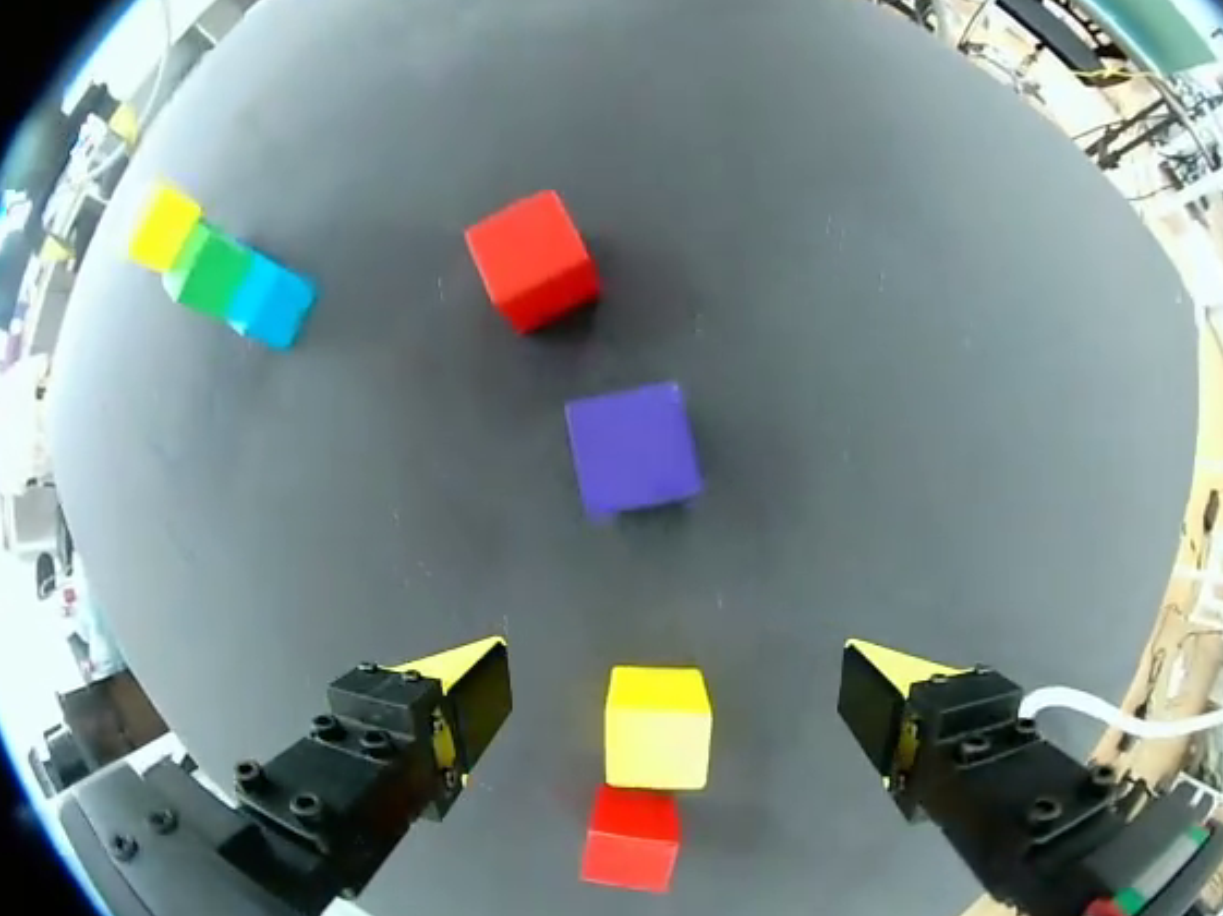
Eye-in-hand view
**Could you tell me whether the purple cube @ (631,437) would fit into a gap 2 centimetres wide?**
nope

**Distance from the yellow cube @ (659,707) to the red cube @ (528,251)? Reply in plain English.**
The red cube @ (528,251) and the yellow cube @ (659,707) sit about 13.6 centimetres from each other.

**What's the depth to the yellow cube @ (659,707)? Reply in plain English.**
Measured from the camera, the yellow cube @ (659,707) is 11.9 centimetres away.

